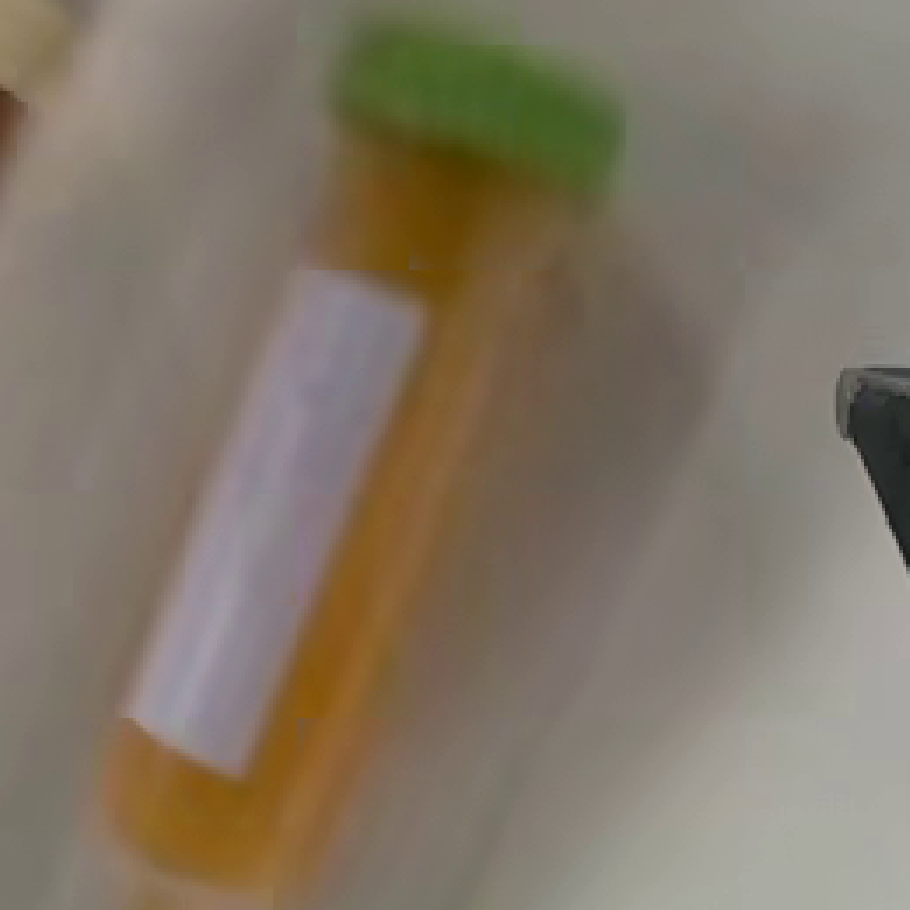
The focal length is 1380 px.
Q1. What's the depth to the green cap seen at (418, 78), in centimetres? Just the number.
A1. 15.5

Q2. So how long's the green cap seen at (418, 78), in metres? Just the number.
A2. 0.034

